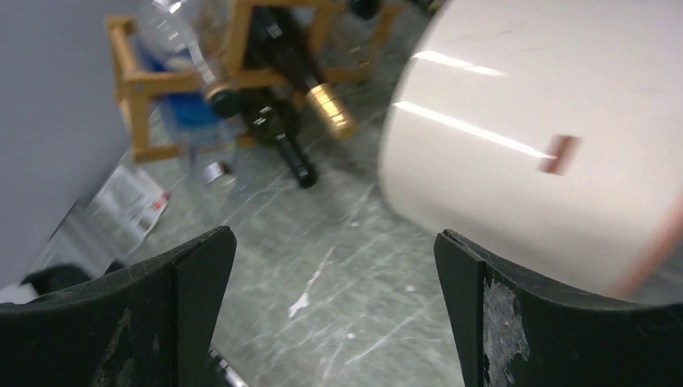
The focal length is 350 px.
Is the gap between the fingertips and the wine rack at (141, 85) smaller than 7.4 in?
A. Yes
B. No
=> B. No
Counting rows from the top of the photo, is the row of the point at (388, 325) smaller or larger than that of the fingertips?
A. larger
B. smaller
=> A. larger
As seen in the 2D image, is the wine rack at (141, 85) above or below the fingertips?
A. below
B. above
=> B. above
